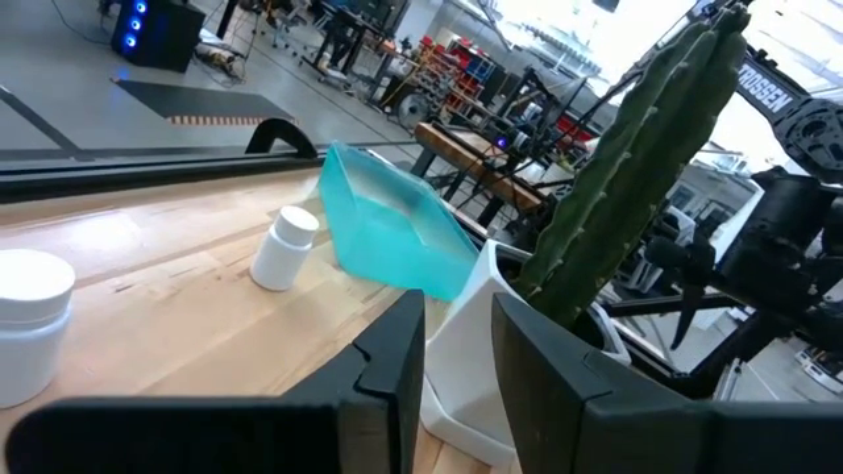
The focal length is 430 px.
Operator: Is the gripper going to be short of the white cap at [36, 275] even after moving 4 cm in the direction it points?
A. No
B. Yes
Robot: B
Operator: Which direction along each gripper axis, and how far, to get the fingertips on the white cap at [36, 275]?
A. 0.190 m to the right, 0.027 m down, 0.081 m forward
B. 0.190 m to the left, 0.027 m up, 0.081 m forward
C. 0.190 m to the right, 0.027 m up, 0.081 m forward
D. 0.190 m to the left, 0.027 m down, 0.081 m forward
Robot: D
